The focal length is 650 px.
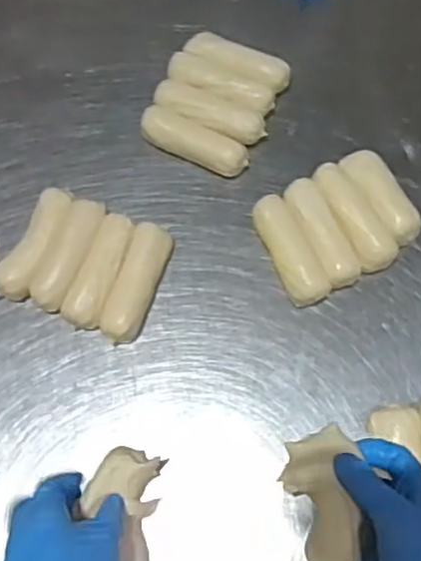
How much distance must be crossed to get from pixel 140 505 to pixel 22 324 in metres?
0.191

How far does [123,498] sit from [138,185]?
29.3 centimetres

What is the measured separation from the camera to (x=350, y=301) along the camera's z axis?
58.5 cm

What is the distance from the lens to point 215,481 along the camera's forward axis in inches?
21.91

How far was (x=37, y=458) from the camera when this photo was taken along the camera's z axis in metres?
0.552

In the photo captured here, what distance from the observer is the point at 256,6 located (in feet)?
2.421

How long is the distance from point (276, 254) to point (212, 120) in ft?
0.497

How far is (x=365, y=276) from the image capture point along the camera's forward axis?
23.15 inches

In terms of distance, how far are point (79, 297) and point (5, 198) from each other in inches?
5.58

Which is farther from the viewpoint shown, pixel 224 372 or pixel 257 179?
pixel 257 179

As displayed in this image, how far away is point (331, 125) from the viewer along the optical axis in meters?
0.644

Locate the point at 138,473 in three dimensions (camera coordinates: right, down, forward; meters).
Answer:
(-0.056, 0.151, 0.515)

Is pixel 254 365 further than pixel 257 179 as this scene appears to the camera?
No

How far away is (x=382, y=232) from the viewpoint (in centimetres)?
57.5

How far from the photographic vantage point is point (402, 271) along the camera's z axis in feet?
1.926

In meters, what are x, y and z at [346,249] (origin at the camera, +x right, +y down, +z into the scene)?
(0.121, -0.028, 0.571)

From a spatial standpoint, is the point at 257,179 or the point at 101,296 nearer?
the point at 101,296

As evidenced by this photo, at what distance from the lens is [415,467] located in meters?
0.448

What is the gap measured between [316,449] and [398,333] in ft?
0.573

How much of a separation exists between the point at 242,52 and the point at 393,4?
0.636ft

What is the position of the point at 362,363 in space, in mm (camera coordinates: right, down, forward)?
(133, 73, 568)
